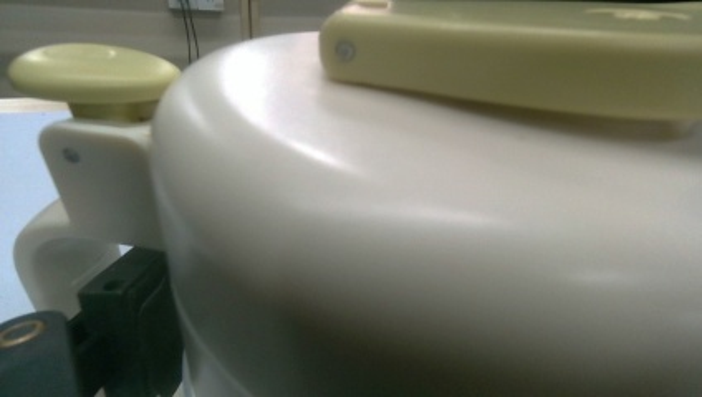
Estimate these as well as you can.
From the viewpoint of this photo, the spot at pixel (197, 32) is 121.9cm away.
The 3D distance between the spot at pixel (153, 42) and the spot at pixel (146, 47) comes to 2.7cm.
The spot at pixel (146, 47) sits 117.3cm from the camera.
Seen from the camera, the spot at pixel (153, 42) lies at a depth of 117.3cm.
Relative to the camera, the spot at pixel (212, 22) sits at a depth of 122.5cm.
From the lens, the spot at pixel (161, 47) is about 119.2cm away.
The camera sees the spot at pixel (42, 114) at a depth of 27.9cm.
